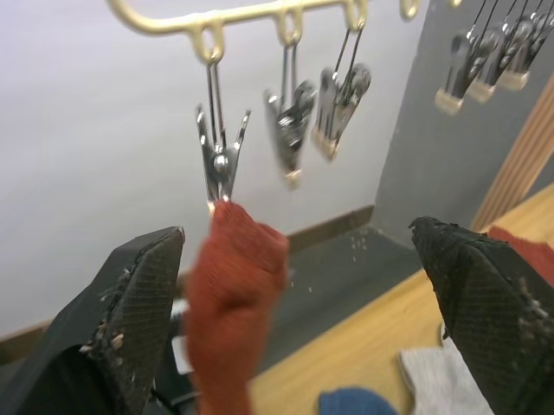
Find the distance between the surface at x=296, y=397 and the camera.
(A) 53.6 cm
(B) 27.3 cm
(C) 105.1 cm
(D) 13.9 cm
B
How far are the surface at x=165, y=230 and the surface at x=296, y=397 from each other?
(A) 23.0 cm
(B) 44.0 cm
A
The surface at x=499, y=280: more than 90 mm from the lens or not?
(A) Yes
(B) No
B
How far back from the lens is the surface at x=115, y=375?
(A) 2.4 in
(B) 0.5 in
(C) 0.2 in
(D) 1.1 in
A
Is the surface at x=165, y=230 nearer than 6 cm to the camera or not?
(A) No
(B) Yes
A
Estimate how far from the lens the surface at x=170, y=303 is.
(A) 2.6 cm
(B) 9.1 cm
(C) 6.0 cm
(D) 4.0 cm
B
